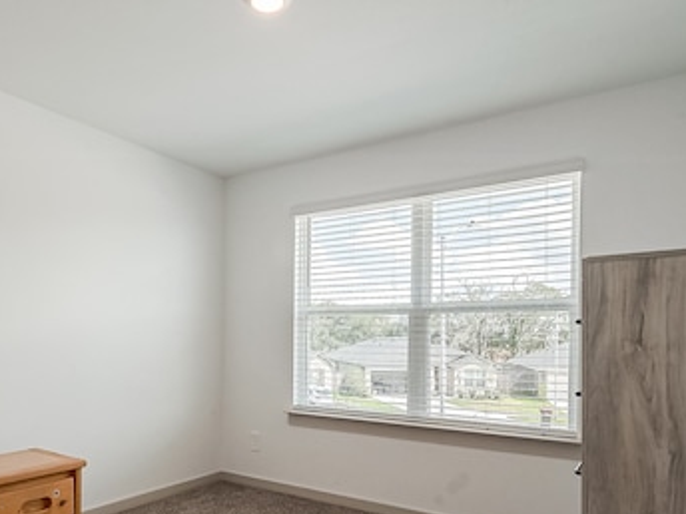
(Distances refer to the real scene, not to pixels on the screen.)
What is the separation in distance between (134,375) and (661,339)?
10.3ft

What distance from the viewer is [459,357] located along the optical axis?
3630 mm

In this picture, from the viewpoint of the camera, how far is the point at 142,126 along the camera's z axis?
3.58 meters

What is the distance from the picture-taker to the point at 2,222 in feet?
9.67

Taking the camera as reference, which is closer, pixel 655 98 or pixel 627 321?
pixel 627 321

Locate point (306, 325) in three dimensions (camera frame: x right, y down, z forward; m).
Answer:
(-0.30, 0.53, 4.25)

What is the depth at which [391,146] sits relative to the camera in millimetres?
3977

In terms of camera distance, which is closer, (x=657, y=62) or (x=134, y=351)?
(x=657, y=62)

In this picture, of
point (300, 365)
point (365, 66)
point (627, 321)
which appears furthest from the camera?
point (300, 365)

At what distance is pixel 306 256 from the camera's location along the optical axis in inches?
169

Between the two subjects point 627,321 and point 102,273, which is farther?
point 102,273

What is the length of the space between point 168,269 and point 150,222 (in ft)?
1.24

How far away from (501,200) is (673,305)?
77.4 inches

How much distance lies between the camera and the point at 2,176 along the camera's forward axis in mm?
2974

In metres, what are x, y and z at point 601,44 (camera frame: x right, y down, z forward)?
(1.14, -0.95, 2.83)

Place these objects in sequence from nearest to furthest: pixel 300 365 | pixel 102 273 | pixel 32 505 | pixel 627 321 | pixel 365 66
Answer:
pixel 627 321 → pixel 32 505 → pixel 365 66 → pixel 102 273 → pixel 300 365

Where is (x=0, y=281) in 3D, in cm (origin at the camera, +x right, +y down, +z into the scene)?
(-190, 14, 291)

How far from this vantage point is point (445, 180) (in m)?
3.74

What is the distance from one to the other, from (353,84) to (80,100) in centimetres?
155

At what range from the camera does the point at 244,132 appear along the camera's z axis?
3.75m

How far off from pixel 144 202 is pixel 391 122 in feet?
5.82

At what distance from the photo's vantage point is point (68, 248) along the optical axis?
10.9 feet

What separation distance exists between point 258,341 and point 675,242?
2724 millimetres
